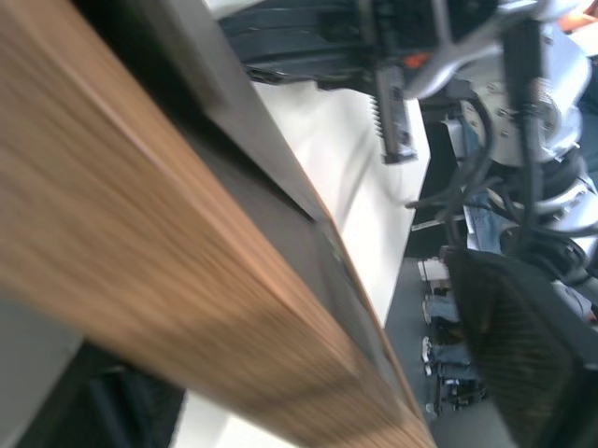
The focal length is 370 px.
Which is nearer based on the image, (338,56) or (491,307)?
(491,307)

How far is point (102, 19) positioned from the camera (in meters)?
0.055

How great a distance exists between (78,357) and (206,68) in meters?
0.055

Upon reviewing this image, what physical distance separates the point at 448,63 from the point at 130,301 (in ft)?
0.495

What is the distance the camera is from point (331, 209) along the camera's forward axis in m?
0.246

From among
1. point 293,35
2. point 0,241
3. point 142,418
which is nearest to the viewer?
point 0,241

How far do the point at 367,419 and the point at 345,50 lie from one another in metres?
0.133

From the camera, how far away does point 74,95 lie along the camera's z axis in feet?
0.118

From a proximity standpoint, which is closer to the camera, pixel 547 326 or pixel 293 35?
pixel 547 326

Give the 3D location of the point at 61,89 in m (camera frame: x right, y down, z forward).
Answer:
(-0.023, -0.013, 0.035)

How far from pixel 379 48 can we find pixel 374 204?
0.183 m

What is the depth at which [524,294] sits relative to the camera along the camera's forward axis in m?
0.066

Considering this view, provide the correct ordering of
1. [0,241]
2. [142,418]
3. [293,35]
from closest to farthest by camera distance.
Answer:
[0,241]
[142,418]
[293,35]

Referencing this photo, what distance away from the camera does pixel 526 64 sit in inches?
5.10

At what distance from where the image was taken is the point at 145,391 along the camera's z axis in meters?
0.064

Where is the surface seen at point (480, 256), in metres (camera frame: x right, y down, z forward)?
(0.041, 0.007, 0.083)

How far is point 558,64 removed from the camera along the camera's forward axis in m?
0.204

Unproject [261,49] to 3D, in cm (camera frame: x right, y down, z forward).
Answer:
(-1.4, -6.5, 13.4)

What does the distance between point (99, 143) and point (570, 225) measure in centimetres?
32.3

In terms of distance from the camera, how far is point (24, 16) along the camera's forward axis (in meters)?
0.033

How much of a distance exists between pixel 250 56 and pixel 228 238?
0.107 metres

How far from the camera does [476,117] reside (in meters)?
0.216

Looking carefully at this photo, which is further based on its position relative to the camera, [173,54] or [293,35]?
[293,35]
